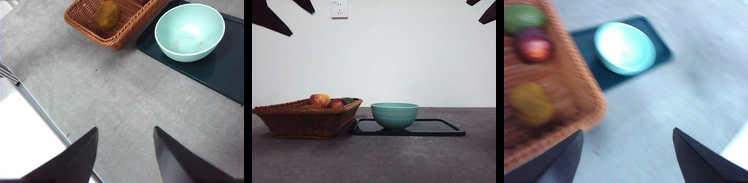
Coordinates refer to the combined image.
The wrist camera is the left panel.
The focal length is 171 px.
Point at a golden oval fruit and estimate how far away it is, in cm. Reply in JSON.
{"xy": [107, 14], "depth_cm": 40.1}
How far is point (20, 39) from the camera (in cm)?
54.8
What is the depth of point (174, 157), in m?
0.082
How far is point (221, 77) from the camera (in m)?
0.317
